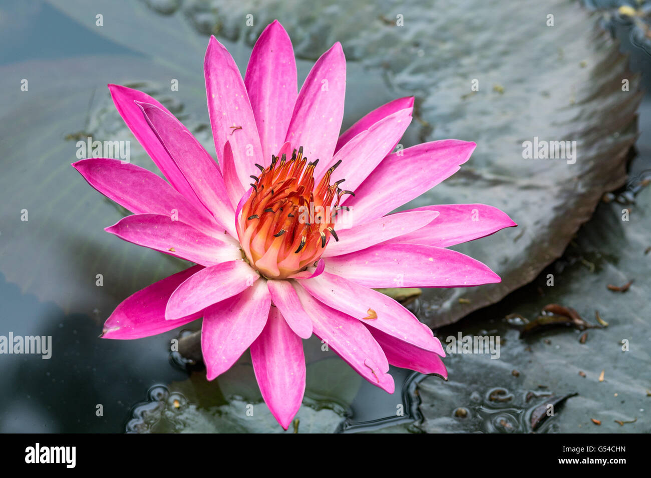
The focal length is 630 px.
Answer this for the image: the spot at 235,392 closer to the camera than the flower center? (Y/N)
N
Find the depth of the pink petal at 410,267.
21.5 cm
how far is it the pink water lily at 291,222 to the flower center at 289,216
0.2 cm
